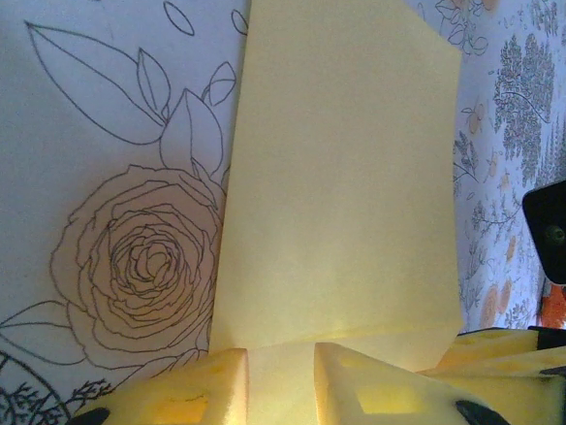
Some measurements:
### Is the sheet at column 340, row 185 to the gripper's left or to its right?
right

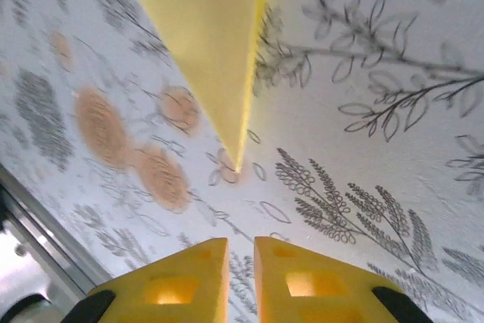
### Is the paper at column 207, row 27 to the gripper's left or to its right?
left

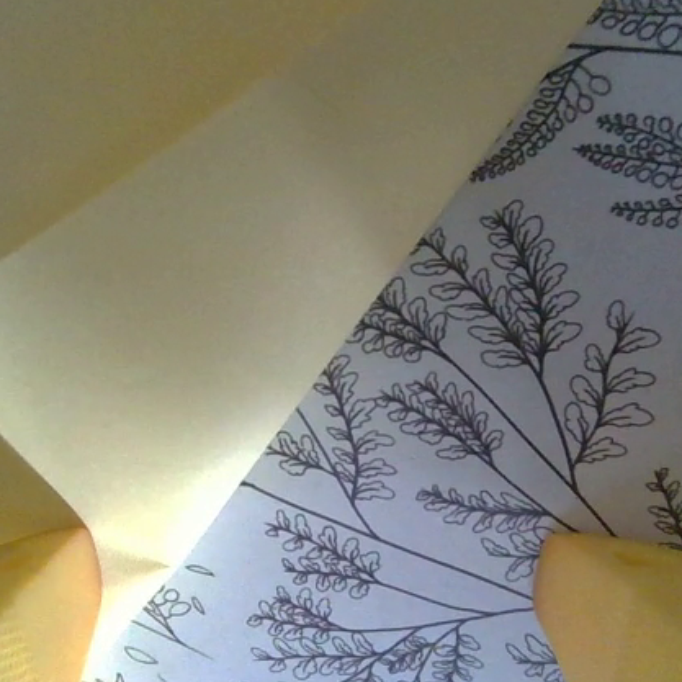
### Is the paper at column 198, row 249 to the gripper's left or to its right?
left

